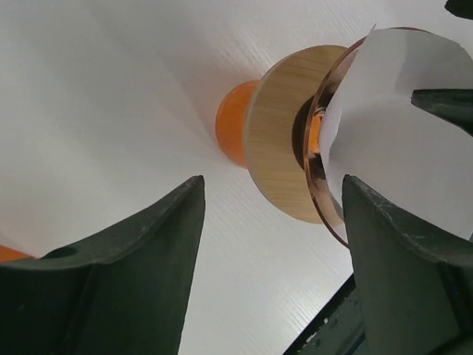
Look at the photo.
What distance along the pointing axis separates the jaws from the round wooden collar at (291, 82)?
3.7 inches.
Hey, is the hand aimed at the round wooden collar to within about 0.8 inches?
No.
